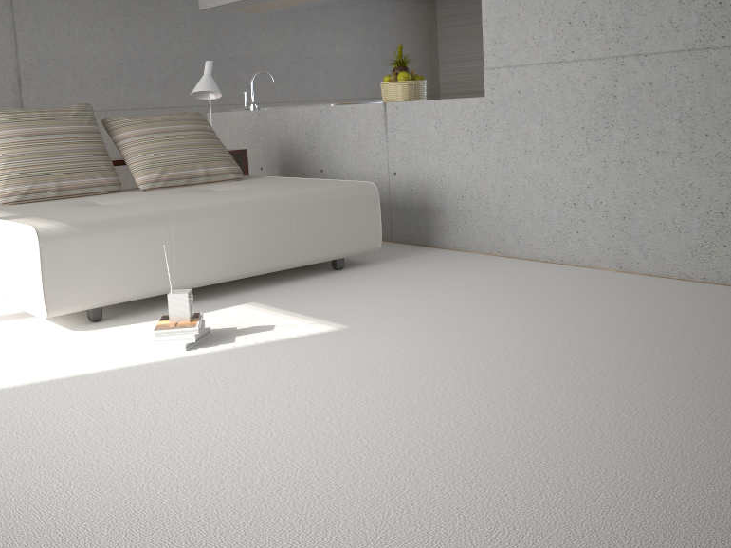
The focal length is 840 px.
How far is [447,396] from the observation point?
9.49 feet

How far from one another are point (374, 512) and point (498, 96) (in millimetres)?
3552

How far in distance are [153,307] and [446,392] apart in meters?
2.07

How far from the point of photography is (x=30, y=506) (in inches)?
88.5

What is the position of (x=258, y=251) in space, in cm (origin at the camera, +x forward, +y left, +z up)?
(466, 60, 13)

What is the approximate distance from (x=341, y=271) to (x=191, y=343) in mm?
1633

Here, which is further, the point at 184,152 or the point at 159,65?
the point at 159,65

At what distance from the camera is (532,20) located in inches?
191

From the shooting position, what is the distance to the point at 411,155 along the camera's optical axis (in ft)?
19.1

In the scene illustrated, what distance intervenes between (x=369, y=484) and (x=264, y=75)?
757cm

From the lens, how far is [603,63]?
4.55 metres

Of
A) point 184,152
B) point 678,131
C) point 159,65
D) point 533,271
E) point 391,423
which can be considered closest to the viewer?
point 391,423

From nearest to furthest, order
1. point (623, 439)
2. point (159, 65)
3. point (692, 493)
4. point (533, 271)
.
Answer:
point (692, 493) < point (623, 439) < point (533, 271) < point (159, 65)

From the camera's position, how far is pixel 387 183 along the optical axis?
606cm

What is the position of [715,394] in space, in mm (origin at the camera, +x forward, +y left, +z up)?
(2779, -1135, -389)

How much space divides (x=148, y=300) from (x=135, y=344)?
0.91 metres

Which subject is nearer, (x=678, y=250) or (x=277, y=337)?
(x=277, y=337)

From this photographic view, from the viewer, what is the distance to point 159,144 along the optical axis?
5.60m

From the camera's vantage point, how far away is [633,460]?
233 cm

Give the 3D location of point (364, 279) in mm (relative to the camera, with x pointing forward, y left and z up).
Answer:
(4871, 6, -28)

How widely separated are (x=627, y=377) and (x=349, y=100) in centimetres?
756

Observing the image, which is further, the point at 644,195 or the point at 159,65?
the point at 159,65

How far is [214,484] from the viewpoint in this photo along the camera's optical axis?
2.32m
